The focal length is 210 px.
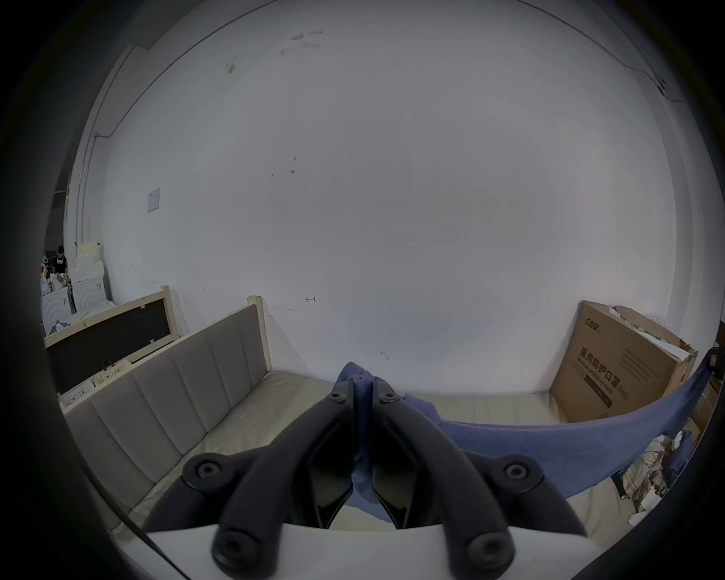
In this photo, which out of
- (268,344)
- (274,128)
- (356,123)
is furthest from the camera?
(268,344)

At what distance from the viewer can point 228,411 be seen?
2.160 feet

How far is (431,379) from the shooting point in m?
0.86

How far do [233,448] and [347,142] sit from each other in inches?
46.33

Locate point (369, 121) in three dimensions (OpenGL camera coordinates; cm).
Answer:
(2.6, 64.7, -65.0)

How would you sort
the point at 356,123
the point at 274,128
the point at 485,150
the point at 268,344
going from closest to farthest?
the point at 485,150 < the point at 356,123 < the point at 274,128 < the point at 268,344

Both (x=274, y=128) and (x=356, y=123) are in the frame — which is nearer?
(x=356, y=123)

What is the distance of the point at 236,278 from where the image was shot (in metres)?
0.94

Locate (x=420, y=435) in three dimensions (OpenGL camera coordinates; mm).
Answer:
(20, -51, -62)

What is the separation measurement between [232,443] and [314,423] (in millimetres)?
789

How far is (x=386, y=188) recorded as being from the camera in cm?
71.5

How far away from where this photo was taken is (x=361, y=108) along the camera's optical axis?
0.64m

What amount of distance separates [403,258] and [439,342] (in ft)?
1.22

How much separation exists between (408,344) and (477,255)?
0.44m

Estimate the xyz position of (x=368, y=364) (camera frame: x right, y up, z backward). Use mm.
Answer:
(24, -324, -908)

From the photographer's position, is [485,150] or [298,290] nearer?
[485,150]

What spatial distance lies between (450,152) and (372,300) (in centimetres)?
64.1

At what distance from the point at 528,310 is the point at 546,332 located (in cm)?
17.1

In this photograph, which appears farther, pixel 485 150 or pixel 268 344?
pixel 268 344

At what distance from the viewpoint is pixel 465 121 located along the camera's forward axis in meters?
0.57

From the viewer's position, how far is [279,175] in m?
0.78

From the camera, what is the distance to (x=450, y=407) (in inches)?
30.23

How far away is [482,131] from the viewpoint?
0.57 metres
